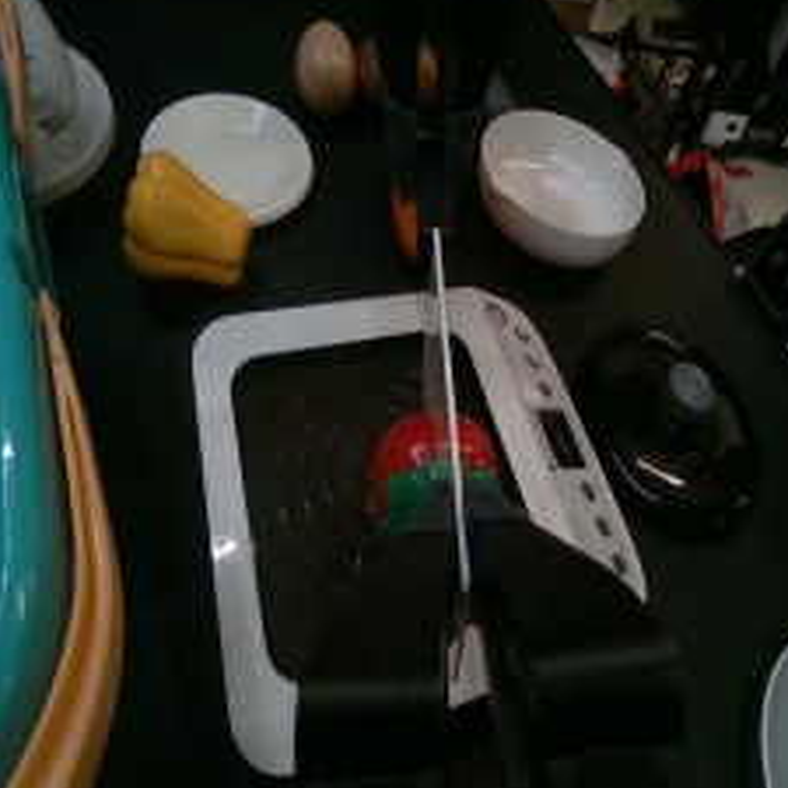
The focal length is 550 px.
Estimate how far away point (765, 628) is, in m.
0.281
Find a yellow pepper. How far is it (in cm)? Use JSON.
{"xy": [180, 229], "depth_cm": 27.1}
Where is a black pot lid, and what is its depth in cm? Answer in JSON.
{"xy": [674, 439], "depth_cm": 30.2}
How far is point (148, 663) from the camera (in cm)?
21.0
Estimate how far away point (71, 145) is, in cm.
30.8
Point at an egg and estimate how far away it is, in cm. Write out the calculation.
Position in the image: (323, 57)
Edges: (295, 70), (355, 70)
Apparent size = 355 - 295 = 60 px
Physical size ≈ 4.0 cm
Depth = focal length · physical size / apparent size = 550 · 4.0 / 60 = 36.7 cm
